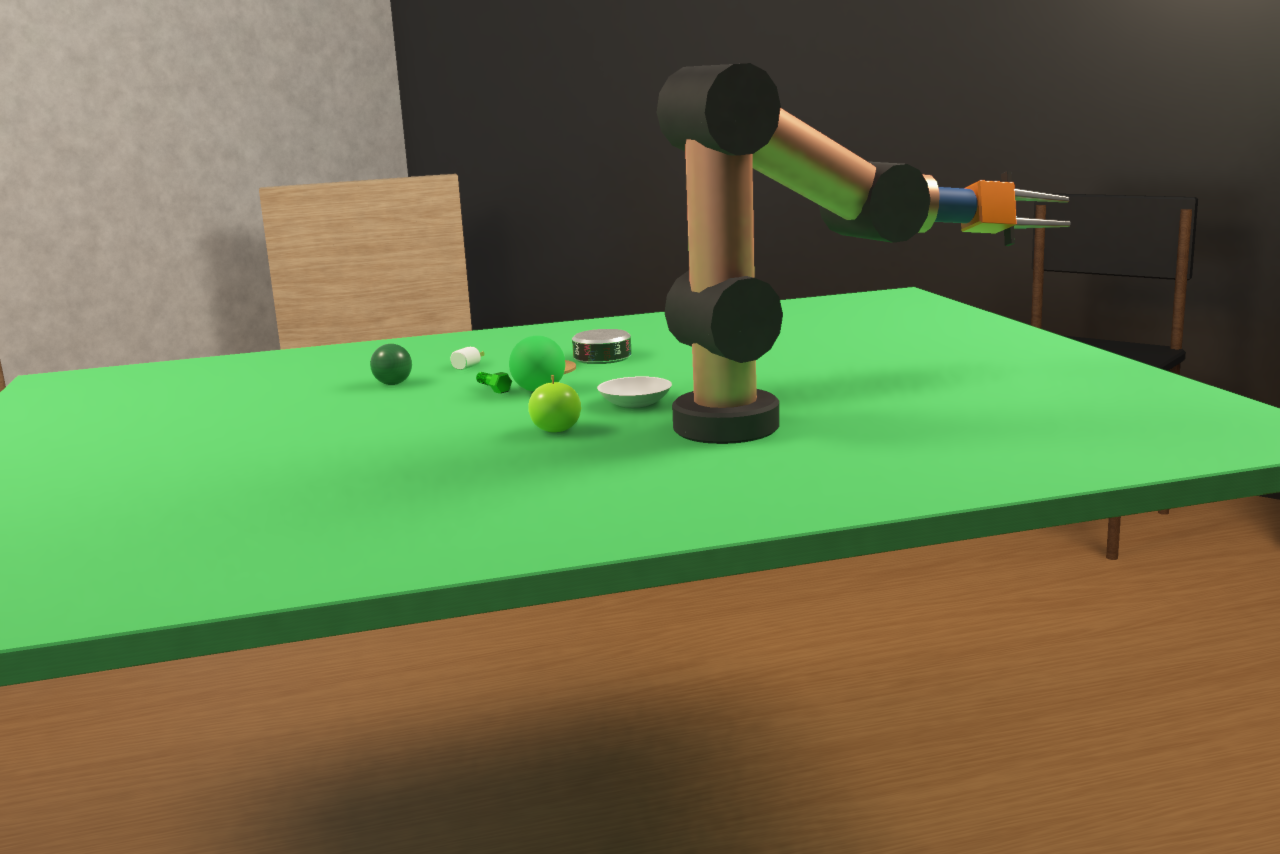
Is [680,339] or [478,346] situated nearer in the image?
[680,339]

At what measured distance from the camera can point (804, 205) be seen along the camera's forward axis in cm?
411.9

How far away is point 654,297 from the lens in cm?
466.0

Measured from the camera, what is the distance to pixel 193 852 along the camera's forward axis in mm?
2042

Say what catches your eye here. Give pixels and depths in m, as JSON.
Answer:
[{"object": "ball", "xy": [536, 362], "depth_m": 1.545}, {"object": "bolt", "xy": [495, 381], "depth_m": 1.583}]

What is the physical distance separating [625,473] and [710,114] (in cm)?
37.5

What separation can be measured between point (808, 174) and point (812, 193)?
38 mm

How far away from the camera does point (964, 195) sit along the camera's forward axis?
1495 millimetres

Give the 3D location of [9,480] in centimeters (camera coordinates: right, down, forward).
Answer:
(-69.3, 5.9, 133.1)

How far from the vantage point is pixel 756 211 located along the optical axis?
13.953 ft

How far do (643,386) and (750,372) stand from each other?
231 mm

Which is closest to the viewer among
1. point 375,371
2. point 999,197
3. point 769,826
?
point 999,197

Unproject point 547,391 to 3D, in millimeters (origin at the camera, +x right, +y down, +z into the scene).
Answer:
(-105, -40, 1380)

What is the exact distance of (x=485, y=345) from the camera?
188.2cm

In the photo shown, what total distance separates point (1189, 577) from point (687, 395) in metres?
2.00

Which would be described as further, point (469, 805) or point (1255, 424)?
point (469, 805)

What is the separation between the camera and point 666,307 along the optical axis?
4.475ft

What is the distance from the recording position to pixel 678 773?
2198mm
